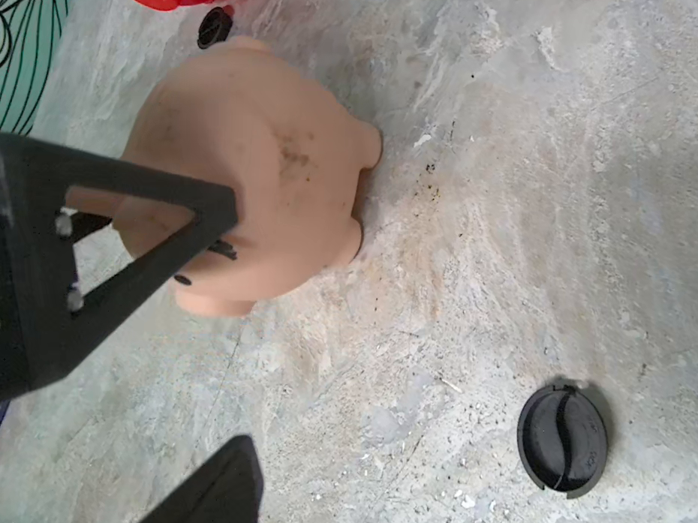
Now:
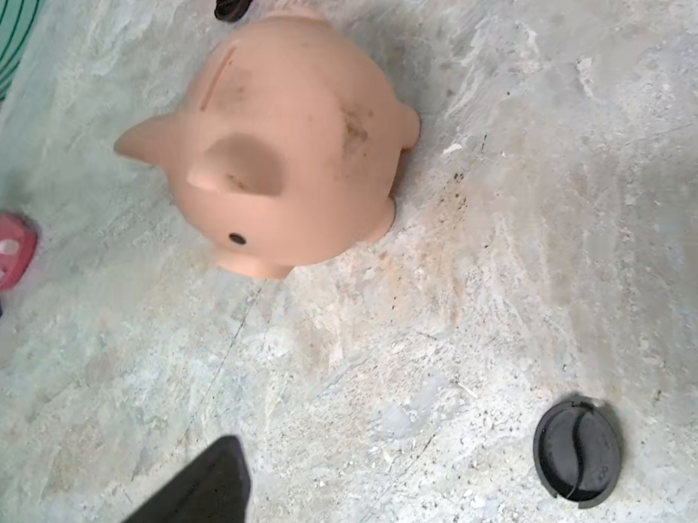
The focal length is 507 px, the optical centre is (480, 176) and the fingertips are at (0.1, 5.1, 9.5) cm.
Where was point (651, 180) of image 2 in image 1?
[619, 143]
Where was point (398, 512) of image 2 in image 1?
[392, 520]
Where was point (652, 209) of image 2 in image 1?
[623, 173]
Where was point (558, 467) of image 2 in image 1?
[545, 457]
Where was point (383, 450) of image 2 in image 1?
[375, 456]
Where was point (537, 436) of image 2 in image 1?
[521, 425]
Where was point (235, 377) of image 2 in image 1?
[233, 397]
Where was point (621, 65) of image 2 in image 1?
[582, 29]
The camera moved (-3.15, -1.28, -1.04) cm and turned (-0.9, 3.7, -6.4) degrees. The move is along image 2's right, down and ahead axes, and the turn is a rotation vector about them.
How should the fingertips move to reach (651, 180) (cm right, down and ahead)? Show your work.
In image 1: (619, 143)
Lens distortion: small
Corrected for the turn = (619, 143) rotated by (0.9, -3.7, 6.4) degrees = (588, 149)
Parallax in x = 588 - 651 = -63 px
Pixels from centre = 588 - 480 = 108 px
Depth = (focal length * move right - pixels from centre * move ahead) / parallax = (507 * (-3.15) - 108 * (-1.04)) / (-63) = (-1597.05 - (-112.32)) / (-63) = -1484.73 / (-63) = 23.6 cm
Right of the camera = (x - centre x) * depth / focal length = (651 - 480) * 23.6 / 507 = 8.0 cm
Down from the camera = (y - centre y) * depth / focal length = (180 - 176) * 23.6 / 507 = 0.2 cm
Offset = (right, down, depth) - fingertips = (8.0, 0.2, 23.6) - (0.1, 5.1, 9.5) = (7.9, -4.9, 14.1) cm
Between the fingers? no
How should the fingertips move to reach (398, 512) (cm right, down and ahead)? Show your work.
In image 1: (392, 520)
Lens distortion: small
Corrected for the turn = (392, 520) rotated by (0.9, -3.7, 6.4) degrees = (321, 500)
Parallax in x = 321 - 398 = -77 px
Pixels from centre = 321 - 480 = -159 px
Depth = (focal length * move right - pixels from centre * move ahead) / parallax = (507 * (-3.15) - (-159) * (-1.04)) / (-77) = (-1597.05 - 165.36) / (-77) = -1762.41 / (-77) = 22.9 cm
Right of the camera ~ -3.7 cm
Down from the camera ~ 14.2 cm
Offset = (right, down, depth) - fingertips = (-3.7, 14.2, 22.9) - (0.1, 5.1, 9.5) = (-3.8, 9.1, 13.4) cm
Between the fingers? no
